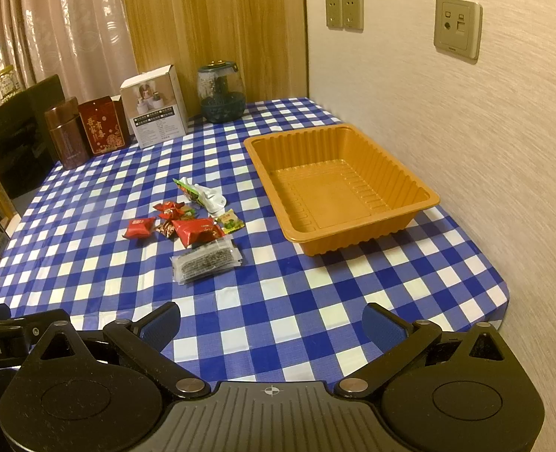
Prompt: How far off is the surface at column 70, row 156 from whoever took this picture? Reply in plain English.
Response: The image puts the surface at column 70, row 156 at a depth of 0.601 m.

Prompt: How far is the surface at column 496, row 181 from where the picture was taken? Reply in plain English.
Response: The distance between the camera and the surface at column 496, row 181 comes out to 0.279 m.

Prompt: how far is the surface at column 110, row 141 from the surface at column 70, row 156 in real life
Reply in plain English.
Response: From the surface at column 70, row 156 to the surface at column 110, row 141 it is 0.131 m.

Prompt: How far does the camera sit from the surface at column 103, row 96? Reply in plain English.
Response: The surface at column 103, row 96 appears at a camera distance of 1.287 m.

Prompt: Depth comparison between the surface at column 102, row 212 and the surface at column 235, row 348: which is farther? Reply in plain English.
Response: Ranking the surface at column 102, row 212 and the surface at column 235, row 348 by depth, the farther comes out as the surface at column 102, row 212.

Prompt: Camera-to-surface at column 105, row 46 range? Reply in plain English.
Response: Along the camera's viewing axis, the surface at column 105, row 46 is 1.095 m out.

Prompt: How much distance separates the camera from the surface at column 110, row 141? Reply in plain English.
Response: Relative to the camera, the surface at column 110, row 141 sits at a depth of 0.642 m.

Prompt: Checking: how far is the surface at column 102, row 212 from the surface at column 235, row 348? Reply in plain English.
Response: The distance separating the surface at column 102, row 212 and the surface at column 235, row 348 is roughly 0.387 m.

